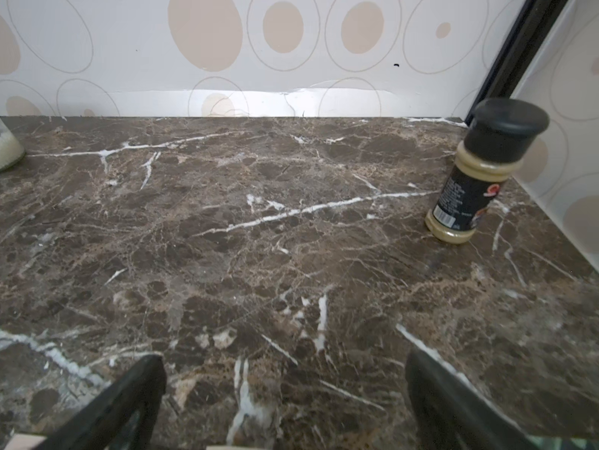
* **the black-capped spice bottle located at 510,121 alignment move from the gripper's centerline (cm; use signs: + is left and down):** -14.0, -6.9
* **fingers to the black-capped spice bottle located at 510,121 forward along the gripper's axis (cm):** 10.6
